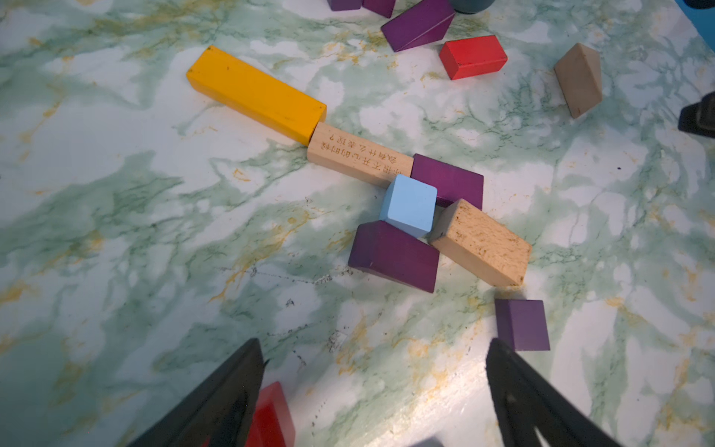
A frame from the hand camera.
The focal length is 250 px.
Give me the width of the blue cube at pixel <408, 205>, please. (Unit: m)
About 0.034m across.
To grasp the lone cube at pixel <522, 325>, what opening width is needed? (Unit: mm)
I'd estimate 33mm.
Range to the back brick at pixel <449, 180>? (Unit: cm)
The camera is 19.3cm from the back brick at pixel <449, 180>.
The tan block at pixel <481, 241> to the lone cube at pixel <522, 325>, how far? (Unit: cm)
That's roughly 6.3cm.
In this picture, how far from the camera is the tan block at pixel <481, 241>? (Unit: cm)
16.7cm from the camera.
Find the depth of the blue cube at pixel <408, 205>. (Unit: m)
The blue cube at pixel <408, 205> sits about 0.162m away.
